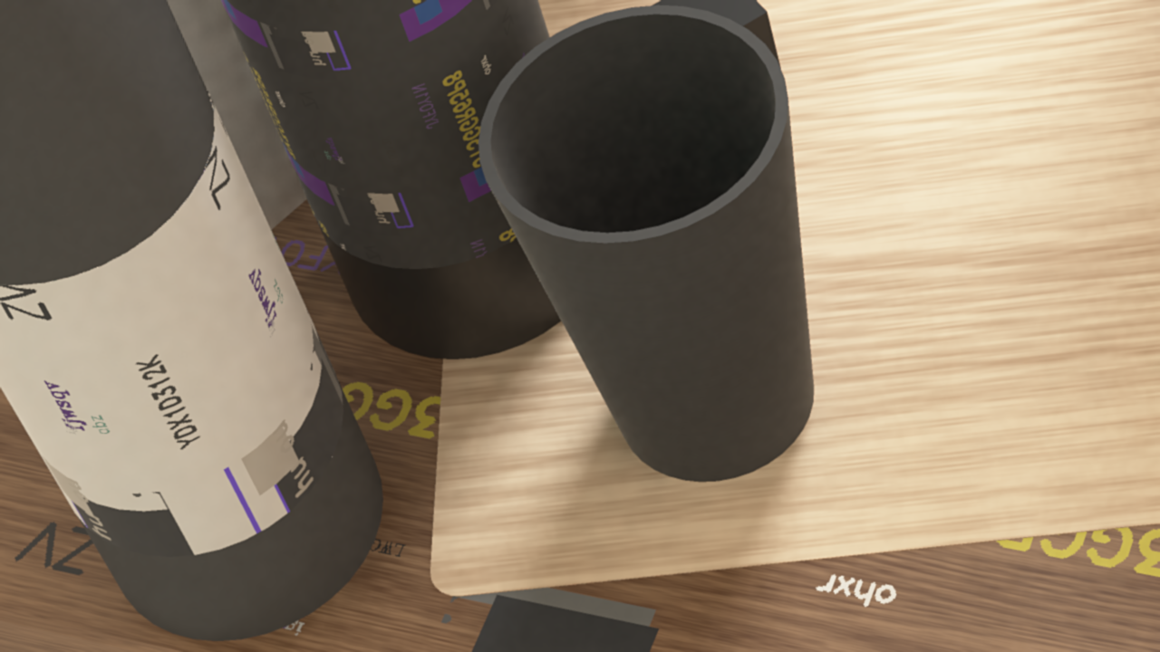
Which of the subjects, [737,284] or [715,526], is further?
[715,526]

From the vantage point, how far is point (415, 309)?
84.2 centimetres

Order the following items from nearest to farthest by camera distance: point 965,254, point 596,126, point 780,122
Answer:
point 780,122
point 596,126
point 965,254

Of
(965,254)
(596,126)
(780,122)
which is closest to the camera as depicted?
(780,122)

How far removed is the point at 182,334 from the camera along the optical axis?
0.73 meters

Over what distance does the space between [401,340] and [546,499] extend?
2.74 inches

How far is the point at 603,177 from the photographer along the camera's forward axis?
797 millimetres

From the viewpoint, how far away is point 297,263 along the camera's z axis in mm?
893

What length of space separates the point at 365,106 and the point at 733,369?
0.11 m

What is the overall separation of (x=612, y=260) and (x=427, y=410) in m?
0.14

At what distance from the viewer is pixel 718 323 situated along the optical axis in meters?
0.75

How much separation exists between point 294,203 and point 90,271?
0.21m

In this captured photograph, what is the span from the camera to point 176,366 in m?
0.73

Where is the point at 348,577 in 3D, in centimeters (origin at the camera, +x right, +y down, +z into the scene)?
(-6.1, 6.6, 81.8)

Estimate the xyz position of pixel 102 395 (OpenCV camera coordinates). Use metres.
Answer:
(-0.112, 0.016, 0.733)

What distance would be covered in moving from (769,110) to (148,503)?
18.0 centimetres

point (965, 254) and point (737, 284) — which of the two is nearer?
point (737, 284)

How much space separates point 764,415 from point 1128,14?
7.03 inches

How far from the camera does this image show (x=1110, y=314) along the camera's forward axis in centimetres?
81.9

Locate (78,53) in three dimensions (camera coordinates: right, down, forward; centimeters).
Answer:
(-10.8, -5.8, 66.9)

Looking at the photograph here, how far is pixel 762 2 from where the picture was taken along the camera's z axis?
91.7 cm

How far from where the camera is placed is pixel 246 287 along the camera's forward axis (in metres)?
0.74
